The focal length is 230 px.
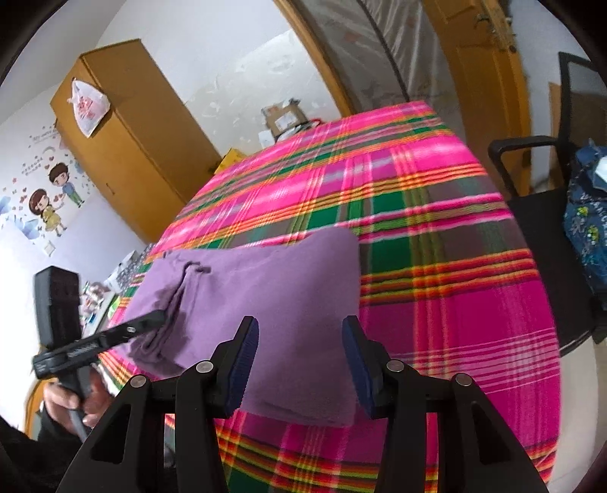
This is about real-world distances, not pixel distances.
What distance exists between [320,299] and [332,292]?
1.1 centimetres

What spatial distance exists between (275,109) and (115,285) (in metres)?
1.622

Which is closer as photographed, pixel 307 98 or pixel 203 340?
pixel 203 340

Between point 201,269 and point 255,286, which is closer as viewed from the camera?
point 255,286

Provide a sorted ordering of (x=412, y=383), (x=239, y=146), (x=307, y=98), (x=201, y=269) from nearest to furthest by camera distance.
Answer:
(x=412, y=383), (x=201, y=269), (x=307, y=98), (x=239, y=146)

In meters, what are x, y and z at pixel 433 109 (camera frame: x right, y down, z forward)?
(0.938, -1.081, 1.221)

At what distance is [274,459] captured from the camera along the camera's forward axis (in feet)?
0.374

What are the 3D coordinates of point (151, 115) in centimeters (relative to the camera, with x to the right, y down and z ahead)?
(-96.4, -92.0, 103.6)

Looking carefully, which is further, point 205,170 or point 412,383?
point 205,170

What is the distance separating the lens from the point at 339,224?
25.0 cm

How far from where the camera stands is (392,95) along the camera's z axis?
4.078 feet

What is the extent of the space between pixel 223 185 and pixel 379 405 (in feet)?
2.195

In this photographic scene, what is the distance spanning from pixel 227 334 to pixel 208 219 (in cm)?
35.1

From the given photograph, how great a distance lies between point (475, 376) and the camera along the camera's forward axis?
3.79 inches

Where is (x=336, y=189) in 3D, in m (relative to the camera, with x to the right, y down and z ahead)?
(0.045, -0.096, 0.303)

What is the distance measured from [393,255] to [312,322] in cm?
8.9

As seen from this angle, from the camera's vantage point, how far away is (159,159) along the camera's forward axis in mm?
1123

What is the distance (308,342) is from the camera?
15.9 centimetres

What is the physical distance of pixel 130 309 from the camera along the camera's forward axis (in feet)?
1.060

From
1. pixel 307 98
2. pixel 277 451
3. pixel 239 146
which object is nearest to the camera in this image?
pixel 277 451

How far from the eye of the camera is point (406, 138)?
12.78 inches

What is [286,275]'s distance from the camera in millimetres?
205
